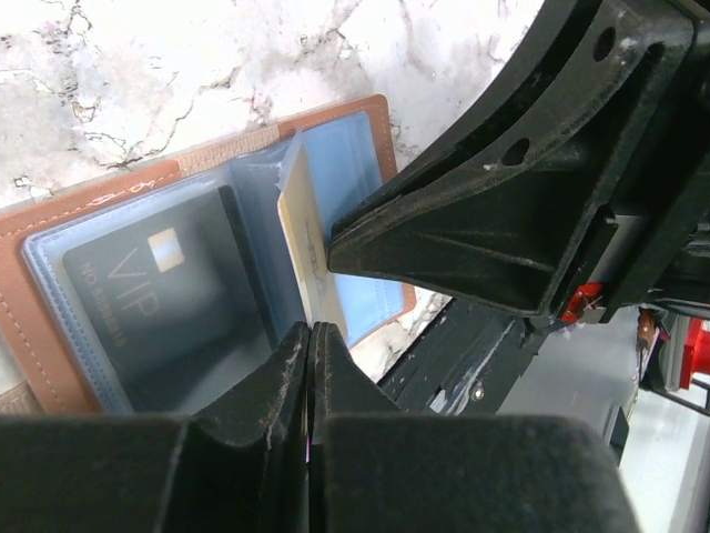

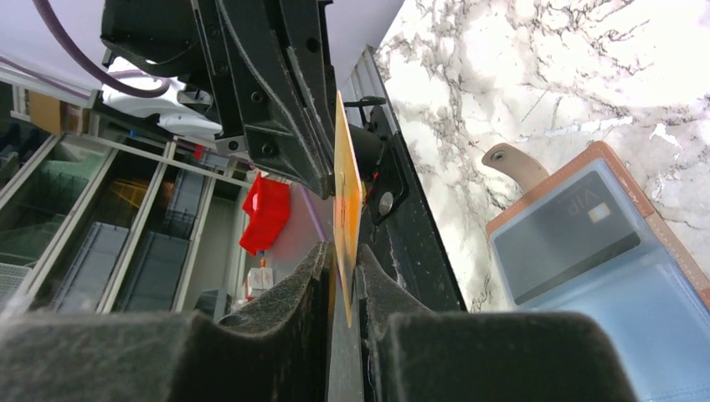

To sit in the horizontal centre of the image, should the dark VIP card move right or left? left
